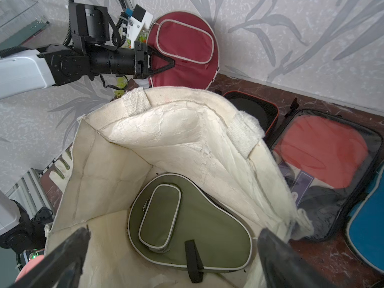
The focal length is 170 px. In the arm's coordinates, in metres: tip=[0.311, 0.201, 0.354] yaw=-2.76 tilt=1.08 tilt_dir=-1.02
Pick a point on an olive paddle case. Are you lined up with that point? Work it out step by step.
Olive paddle case: at (217, 221)
Where the gripper would land, going straight down: (218, 254)
Gap right in the picture: about 0.005 m
Gap up in the picture: about 0.057 m
Picture right, in the arm's axes = (cos(yaw), sin(yaw)) = (cos(-2.76), sin(-2.76)) = (-0.928, -0.372)
Picture up, in the arm's axes = (-sin(yaw), cos(yaw)) = (0.372, -0.928)
Move = gap right * picture right + gap up * picture up = 0.005 * (-0.928, -0.372) + 0.057 * (0.372, -0.928) = (0.017, -0.055) m
Goal = tip + move = (0.311, 0.201) + (0.017, -0.055) = (0.328, 0.146) m
Distance to move = sqrt(0.017^2 + (-0.055)^2) = 0.058 m
Lined up (within 0.02 m)? 0.058 >= 0.02, so no
